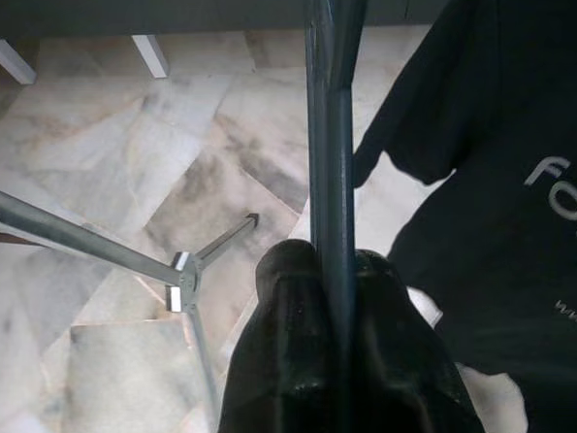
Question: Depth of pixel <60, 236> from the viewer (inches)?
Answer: around 12.1 inches

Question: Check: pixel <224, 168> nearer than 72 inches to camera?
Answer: yes

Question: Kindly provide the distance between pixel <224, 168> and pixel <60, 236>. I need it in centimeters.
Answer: around 69.7 centimeters

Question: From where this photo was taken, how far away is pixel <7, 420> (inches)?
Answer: around 31.5 inches

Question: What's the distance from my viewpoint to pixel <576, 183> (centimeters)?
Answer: around 25.8 centimeters

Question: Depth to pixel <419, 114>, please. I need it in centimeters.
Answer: around 31.5 centimeters

